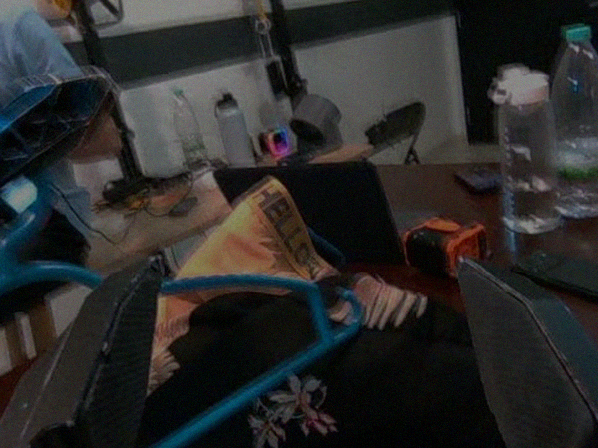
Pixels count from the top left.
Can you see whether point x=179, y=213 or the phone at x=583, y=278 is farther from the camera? point x=179, y=213
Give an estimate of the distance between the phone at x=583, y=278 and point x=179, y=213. 899 mm
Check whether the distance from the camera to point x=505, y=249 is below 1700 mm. yes
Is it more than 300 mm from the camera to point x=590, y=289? yes
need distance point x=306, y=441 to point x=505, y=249 493 mm
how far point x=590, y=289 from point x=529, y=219 159 mm
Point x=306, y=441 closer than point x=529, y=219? yes
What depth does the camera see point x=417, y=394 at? 296 mm
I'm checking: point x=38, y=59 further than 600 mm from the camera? yes
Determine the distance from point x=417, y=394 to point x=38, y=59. 914 mm
